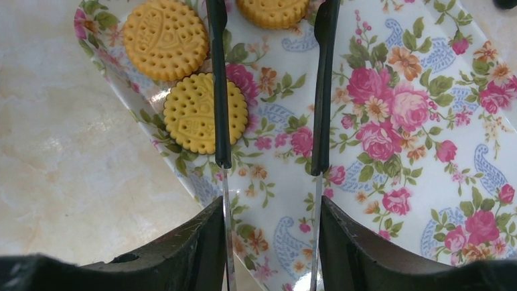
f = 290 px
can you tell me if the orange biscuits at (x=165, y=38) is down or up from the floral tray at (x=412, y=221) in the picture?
Up.
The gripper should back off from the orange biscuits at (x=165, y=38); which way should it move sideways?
Right.
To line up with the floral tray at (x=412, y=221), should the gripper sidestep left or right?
Right.
